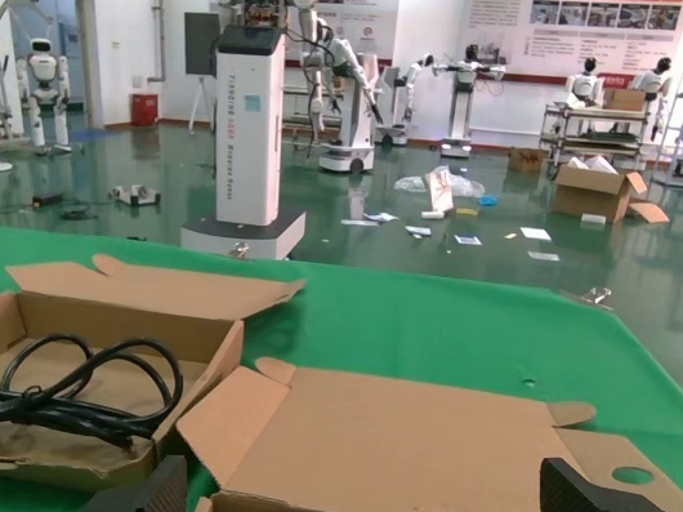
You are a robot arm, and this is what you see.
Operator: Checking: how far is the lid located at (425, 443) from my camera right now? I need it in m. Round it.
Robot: ~0.4 m
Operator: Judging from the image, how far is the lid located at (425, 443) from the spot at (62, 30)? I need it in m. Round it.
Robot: ~7.2 m
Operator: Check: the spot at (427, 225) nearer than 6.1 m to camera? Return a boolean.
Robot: true
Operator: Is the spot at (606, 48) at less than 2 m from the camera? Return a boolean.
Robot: false
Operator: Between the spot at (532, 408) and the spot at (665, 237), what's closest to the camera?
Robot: the spot at (532, 408)
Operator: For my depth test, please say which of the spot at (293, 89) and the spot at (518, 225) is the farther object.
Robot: the spot at (293, 89)
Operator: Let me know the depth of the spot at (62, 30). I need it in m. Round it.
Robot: ~6.0 m
